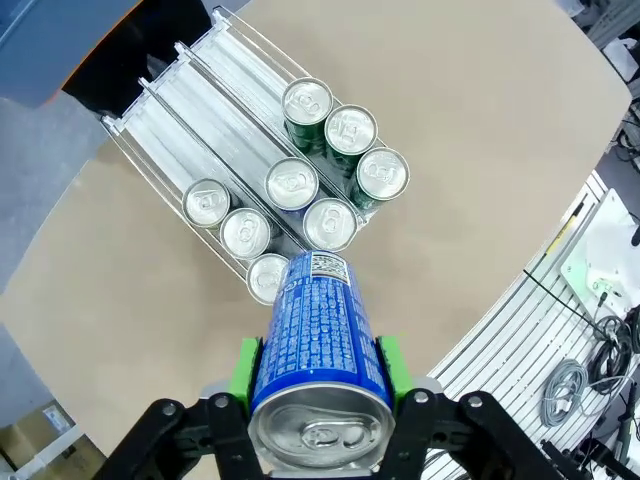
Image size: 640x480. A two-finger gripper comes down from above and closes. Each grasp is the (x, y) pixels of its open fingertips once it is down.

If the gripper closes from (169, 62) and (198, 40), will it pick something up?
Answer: Yes

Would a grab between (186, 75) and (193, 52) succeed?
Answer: No

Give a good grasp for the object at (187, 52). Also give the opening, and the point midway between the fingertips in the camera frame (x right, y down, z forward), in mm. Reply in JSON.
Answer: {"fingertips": [[173, 59], [194, 42]], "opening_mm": 42, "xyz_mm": [-213, -295, 472]}

